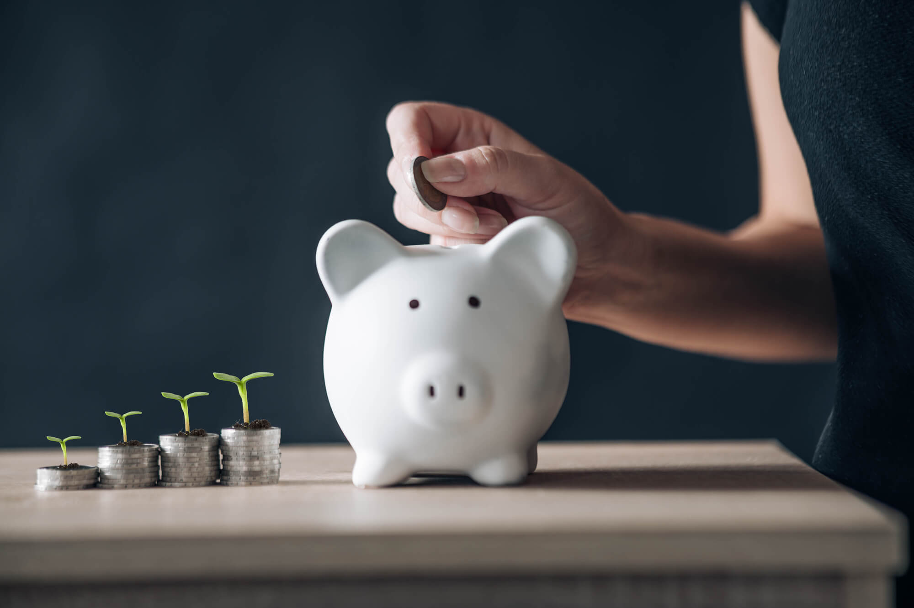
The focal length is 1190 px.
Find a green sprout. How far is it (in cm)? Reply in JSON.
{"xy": [242, 385], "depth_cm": 49.7}
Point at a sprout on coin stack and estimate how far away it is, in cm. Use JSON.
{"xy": [248, 443], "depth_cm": 48.1}
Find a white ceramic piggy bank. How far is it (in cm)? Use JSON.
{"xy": [445, 349], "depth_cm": 44.2}
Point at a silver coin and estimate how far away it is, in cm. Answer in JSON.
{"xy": [130, 459], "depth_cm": 47.5}
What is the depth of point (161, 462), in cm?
48.1
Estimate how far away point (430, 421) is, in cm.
44.6
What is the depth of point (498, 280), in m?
0.457
